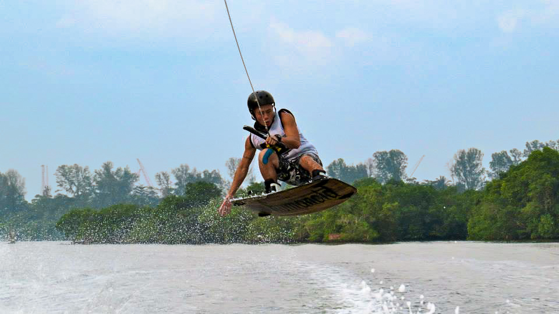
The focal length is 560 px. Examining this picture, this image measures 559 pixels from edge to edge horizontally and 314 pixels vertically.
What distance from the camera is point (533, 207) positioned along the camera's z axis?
70.2m

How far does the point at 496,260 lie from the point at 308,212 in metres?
48.8

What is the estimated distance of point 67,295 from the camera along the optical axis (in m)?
40.0

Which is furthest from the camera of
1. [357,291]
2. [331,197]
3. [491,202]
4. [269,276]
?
[491,202]

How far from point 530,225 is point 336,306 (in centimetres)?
4690

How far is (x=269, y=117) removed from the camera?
11.5m

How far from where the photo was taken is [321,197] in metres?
11.5

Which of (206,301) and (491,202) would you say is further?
(491,202)

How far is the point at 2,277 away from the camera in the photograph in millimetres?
52906

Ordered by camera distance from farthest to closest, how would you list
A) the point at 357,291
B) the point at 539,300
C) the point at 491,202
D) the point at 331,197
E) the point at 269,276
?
the point at 491,202 → the point at 269,276 → the point at 357,291 → the point at 539,300 → the point at 331,197

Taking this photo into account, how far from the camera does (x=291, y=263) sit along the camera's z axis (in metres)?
58.2

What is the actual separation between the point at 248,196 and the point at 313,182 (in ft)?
5.92

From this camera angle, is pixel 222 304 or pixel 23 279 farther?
pixel 23 279

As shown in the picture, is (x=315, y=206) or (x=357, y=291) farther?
(x=357, y=291)

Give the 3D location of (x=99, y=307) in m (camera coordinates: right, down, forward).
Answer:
(-11.43, 9.58, 35.41)

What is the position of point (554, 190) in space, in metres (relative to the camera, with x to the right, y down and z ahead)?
(34.61, 4.22, 70.38)

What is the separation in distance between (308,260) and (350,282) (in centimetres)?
1615

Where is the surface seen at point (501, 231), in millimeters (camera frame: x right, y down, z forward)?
(30115, 10170, 75875)

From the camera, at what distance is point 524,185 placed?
7419 centimetres

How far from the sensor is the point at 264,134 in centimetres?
1122

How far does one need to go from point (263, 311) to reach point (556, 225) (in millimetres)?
51197

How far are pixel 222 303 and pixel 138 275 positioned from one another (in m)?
17.3

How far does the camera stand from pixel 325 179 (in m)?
10.8
